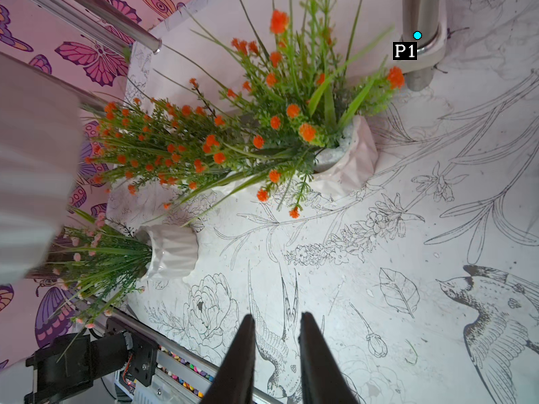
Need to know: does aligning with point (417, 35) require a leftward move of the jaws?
No

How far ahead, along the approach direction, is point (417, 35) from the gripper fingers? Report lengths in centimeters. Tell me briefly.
Roughly 16.1cm ahead of the tips.

